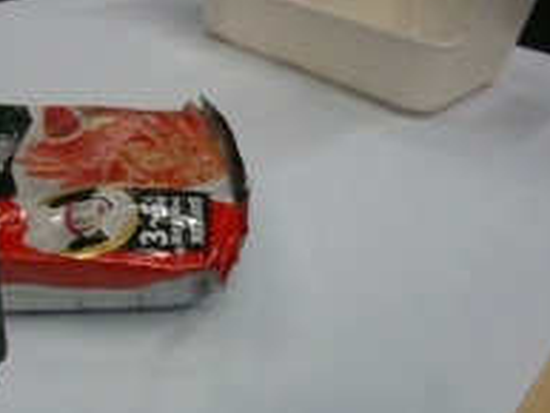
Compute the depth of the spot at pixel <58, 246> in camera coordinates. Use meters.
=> That's 0.213 m.
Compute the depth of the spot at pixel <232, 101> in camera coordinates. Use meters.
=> That's 0.412 m.
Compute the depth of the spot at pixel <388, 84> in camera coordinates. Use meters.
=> That's 0.417 m.
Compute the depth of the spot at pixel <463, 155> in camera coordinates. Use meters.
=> That's 0.385 m.
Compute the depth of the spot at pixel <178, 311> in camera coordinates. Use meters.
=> That's 0.242 m.
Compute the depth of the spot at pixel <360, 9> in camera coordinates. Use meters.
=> That's 0.489 m.
